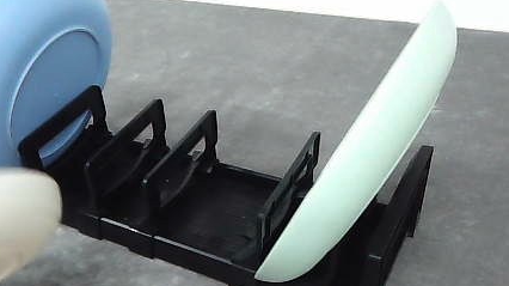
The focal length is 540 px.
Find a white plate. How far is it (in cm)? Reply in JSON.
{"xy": [391, 119], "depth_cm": 25.3}
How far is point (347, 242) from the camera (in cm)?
32.5
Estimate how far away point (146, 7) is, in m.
0.80
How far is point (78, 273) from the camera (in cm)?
43.1
